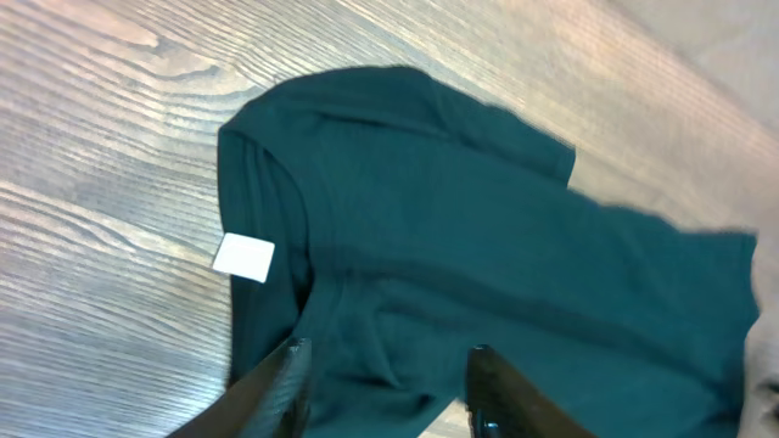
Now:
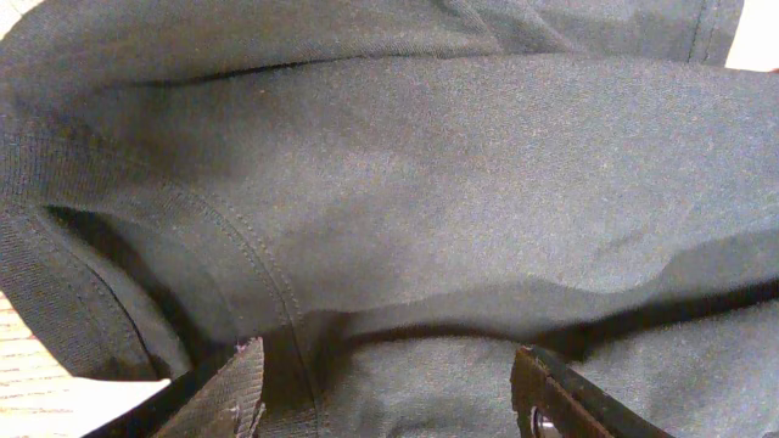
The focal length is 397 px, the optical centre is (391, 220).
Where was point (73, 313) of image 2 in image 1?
[237, 209]
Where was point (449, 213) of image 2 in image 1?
[425, 217]
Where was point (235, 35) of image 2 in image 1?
[351, 111]
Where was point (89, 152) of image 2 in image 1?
[277, 139]
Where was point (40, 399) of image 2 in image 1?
[205, 248]
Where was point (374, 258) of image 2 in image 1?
[383, 230]
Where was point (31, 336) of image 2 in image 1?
[216, 214]
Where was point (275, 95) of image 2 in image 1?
[359, 140]
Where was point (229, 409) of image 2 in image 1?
on the gripper
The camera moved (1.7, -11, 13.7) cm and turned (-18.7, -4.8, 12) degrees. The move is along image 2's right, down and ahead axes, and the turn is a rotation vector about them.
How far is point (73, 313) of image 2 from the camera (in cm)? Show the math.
In image 1: (237, 209)
Lens distortion: small
Without the rotation = (237, 209) rotated by (18.7, 4.8, -12) degrees = (255, 107)
Shift in y = 107 - 313 = -206 px
Pixels from centre = 107 - 220 = -113 px
Depth = (focal length × move down - pixels from centre × move ahead) / shift = (397 × (-11) - (-113) × 13.7) / (-206) = (-4367 - (-1548.1)) / (-206) = -2818.9 / (-206) = 13.7 cm
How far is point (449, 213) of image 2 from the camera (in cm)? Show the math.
In image 1: (425, 217)
Lens distortion: small
Without the rotation = (425, 217) rotated by (18.7, 4.8, -12) degrees = (446, 71)
Shift in y = 71 - 213 = -142 px
Pixels from centre = 71 - 220 = -149 px
Depth = (focal length × move down - pixels from centre × move ahead) / shift = (397 × (-11) - (-149) × 13.7) / (-142) = (-4367 - (-2041.3)) / (-142) = -2325.7 / (-142) = 16.4 cm
